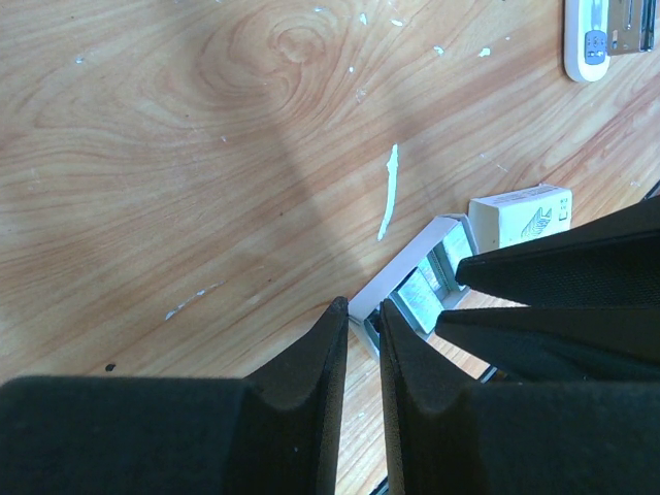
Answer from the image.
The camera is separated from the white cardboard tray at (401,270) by 15.7 centimeters.
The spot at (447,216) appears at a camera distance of 16.9 centimeters.
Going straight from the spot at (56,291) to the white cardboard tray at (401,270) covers 10.2 centimeters.
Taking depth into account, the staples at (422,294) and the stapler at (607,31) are 14.6 centimeters apart.
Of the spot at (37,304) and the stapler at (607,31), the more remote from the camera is the stapler at (607,31).
